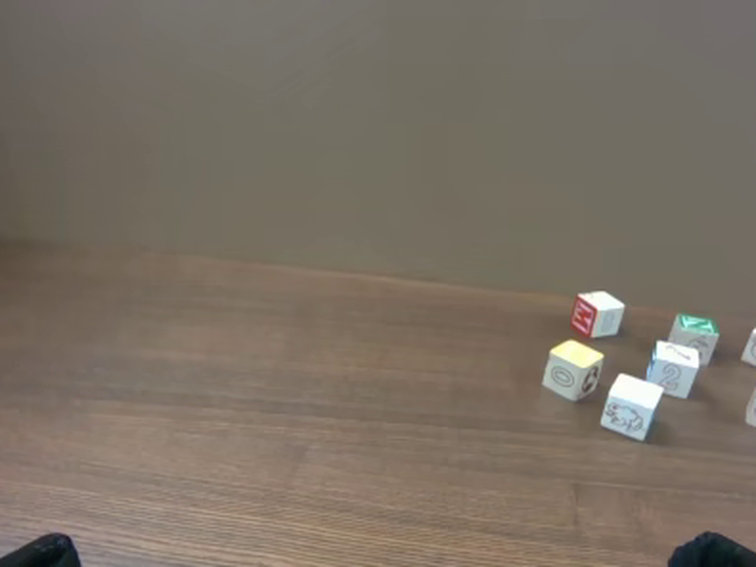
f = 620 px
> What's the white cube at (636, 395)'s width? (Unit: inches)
It's about 1.2 in across.
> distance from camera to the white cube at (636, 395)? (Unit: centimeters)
The white cube at (636, 395) sits about 41.1 cm away.
